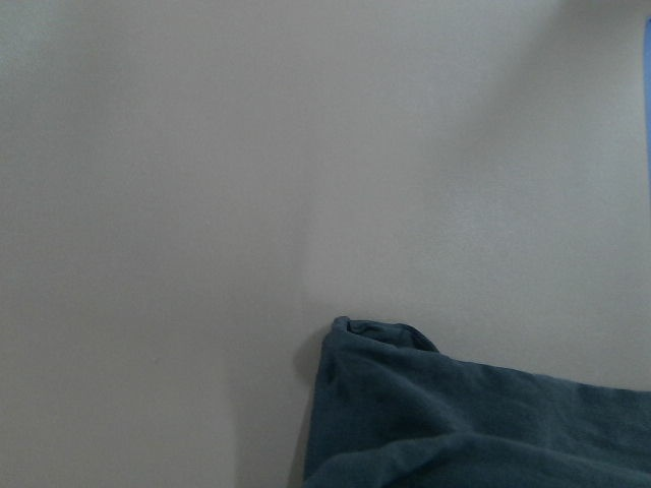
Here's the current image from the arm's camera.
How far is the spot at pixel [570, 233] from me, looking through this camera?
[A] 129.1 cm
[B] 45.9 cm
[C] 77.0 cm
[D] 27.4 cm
[D] 27.4 cm
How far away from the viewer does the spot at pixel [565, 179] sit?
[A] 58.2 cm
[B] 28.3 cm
[B] 28.3 cm
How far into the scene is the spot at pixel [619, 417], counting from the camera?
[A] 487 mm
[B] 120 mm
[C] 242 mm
[C] 242 mm
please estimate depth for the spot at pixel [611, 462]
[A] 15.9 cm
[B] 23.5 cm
[B] 23.5 cm
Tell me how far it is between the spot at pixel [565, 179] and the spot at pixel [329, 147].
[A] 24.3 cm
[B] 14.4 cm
[B] 14.4 cm
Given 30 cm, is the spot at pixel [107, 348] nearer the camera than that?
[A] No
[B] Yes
[B] Yes
